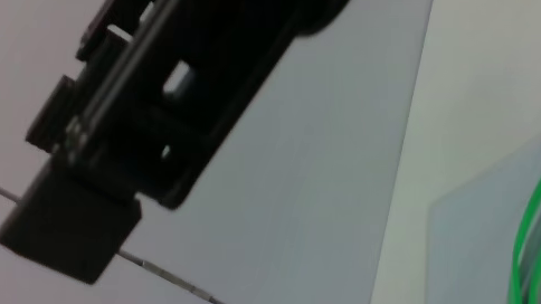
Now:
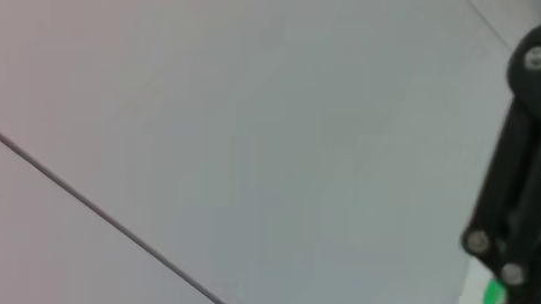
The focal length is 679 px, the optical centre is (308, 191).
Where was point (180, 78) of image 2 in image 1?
[45, 19]
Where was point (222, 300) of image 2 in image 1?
[129, 251]
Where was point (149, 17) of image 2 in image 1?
out of view
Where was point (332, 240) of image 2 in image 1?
[244, 175]
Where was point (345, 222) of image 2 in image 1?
[256, 155]
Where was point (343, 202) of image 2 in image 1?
[251, 134]
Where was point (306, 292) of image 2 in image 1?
[222, 231]
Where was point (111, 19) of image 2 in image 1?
out of view
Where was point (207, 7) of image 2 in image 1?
out of view
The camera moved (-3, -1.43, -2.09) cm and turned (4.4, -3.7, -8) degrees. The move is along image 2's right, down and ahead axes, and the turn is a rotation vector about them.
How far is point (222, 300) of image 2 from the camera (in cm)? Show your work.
In image 1: (129, 251)
Lens distortion: small
Without the rotation = (129, 251) rotated by (-4.4, 3.7, 8) degrees = (164, 280)
Shift in x = 164 - 222 = -58 px
Pixels from centre = 164 - 308 = -144 px
Depth = (focal length · move right - pixels from centre · move ahead) / shift = (679 · (-3) - (-144) · (-2.09)) / (-58) = (-2037 - 300.96) / (-58) = -2337.96 / (-58) = 40.3 cm
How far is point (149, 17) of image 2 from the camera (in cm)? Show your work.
In image 1: out of view, so can't triangulate
Estimated depth ≈ 41.4 cm
